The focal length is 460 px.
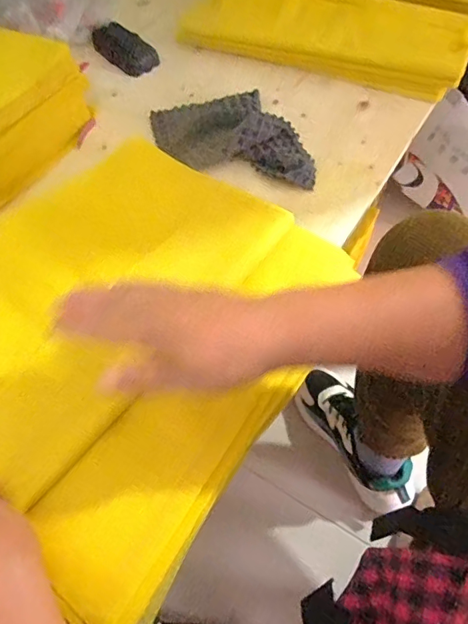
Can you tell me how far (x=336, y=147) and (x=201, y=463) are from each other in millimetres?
390

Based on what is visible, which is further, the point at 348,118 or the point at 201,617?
the point at 201,617

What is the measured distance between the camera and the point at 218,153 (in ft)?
1.681

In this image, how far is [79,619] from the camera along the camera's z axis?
31.0cm

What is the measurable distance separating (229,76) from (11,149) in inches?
11.46

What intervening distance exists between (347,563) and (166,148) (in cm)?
64.6

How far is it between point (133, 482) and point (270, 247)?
236 mm

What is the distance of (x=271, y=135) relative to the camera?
52.4 cm

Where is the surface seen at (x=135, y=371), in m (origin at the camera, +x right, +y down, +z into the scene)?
(-0.059, 0.036, 0.276)

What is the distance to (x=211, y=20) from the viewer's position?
638 mm

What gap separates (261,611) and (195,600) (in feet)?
0.324

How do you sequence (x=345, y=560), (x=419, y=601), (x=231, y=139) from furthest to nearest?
(x=345, y=560) → (x=231, y=139) → (x=419, y=601)

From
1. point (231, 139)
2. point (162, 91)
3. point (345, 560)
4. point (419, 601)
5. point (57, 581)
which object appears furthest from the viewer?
point (345, 560)

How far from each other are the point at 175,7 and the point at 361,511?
2.713ft

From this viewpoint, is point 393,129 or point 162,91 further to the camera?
point 162,91

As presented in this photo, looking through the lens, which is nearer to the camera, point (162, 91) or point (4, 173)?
point (4, 173)

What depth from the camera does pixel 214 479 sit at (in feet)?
1.118

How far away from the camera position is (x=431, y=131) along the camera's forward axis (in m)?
0.827

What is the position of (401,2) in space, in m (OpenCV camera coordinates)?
(0.227, -0.420, 0.621)

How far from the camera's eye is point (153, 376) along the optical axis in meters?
0.271

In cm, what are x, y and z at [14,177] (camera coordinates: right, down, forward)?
(-26.1, -16.0, 54.3)

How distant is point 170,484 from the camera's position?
34.0 centimetres

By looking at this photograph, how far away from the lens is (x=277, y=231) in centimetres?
43.3
